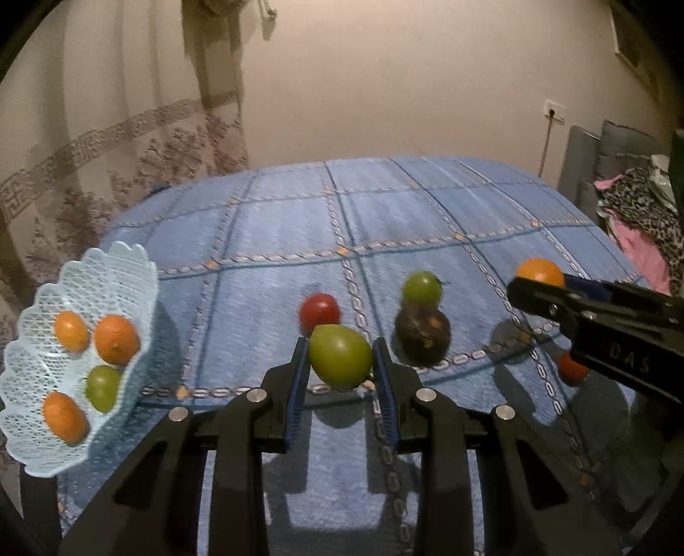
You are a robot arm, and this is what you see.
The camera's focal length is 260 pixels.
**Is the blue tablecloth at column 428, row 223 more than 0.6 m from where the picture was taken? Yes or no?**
no

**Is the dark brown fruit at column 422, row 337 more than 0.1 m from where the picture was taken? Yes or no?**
yes

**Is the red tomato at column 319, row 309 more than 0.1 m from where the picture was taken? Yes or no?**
yes

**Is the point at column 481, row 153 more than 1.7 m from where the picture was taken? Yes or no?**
no

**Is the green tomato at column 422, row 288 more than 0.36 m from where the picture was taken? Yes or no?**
no

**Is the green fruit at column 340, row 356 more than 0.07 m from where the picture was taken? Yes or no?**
yes

